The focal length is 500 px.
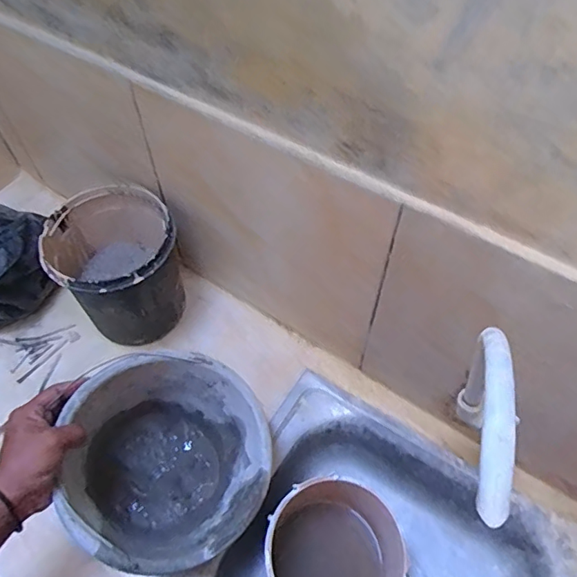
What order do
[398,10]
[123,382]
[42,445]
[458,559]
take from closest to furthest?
[398,10]
[42,445]
[123,382]
[458,559]

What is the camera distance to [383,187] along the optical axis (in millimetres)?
527

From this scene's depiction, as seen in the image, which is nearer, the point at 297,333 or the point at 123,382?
the point at 123,382

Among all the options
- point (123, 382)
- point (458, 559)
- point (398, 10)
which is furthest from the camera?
point (458, 559)

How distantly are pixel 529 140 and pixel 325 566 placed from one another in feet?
2.114

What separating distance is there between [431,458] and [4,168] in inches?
38.22

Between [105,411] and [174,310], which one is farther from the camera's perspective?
[174,310]

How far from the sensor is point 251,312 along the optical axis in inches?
34.66

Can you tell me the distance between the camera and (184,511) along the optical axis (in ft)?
2.239

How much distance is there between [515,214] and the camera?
1.514ft

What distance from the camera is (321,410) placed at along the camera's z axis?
78.9cm

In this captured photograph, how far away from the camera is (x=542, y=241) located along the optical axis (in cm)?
46.4

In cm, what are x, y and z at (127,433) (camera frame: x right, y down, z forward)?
(-23.3, 21.0, 72.3)

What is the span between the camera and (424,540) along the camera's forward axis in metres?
0.795

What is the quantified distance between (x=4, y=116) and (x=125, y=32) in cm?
47.7

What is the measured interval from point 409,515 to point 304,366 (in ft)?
0.969

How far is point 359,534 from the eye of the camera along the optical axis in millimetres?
735

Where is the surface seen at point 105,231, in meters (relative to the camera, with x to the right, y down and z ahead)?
(-0.309, -0.096, 0.843)

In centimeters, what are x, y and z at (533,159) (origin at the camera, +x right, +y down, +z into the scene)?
(20.1, -10.5, 40.9)

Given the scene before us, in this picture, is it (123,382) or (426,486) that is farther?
(426,486)

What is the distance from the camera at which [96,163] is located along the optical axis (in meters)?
1.054

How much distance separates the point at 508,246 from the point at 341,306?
322 mm

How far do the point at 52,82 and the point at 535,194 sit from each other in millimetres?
847
